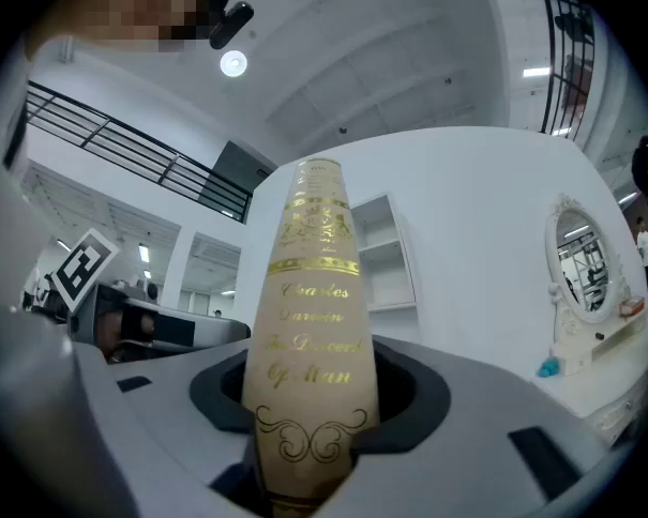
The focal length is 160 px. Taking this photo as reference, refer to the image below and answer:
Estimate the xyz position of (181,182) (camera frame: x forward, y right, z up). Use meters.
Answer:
(2.059, -2.449, 1.307)

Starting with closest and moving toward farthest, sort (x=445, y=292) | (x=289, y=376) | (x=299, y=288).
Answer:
1. (x=289, y=376)
2. (x=299, y=288)
3. (x=445, y=292)

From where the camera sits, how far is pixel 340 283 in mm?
78

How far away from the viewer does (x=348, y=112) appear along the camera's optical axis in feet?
9.675

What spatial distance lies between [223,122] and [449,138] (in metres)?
3.977

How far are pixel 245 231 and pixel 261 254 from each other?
89.0 centimetres

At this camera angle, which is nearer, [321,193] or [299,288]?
[299,288]

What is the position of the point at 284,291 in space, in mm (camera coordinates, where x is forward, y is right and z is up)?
(71, -18, -15)

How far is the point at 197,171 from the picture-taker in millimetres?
2265

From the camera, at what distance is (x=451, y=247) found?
2.589 feet

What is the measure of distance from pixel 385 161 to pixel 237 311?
8.215ft

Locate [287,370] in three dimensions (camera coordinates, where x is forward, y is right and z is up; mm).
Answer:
(52, -13, -41)

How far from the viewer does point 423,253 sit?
0.885 meters

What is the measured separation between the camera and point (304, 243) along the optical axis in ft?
0.290

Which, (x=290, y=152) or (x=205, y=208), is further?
(x=290, y=152)

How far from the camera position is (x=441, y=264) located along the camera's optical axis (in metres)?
0.803

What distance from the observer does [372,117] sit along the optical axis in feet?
9.611

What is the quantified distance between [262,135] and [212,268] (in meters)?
3.547

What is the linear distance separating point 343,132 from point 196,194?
11.547 feet

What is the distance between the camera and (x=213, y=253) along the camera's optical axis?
277.0cm

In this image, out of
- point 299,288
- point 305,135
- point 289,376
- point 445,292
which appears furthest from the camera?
point 305,135

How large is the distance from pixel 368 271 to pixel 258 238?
178.9cm

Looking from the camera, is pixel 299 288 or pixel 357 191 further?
pixel 357 191
